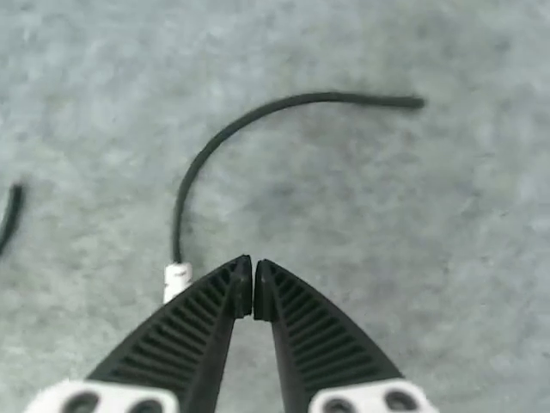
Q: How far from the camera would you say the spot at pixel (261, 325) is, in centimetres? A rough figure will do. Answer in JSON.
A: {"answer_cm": 15}
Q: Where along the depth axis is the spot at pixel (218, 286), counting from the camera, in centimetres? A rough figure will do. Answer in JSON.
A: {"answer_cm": 11}
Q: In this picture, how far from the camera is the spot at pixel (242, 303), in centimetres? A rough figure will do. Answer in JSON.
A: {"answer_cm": 11}
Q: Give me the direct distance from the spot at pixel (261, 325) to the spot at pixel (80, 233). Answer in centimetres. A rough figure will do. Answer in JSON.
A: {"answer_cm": 8}
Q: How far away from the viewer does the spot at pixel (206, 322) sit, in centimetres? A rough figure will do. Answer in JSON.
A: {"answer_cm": 10}
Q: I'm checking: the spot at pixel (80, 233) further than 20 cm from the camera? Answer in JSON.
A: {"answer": false}
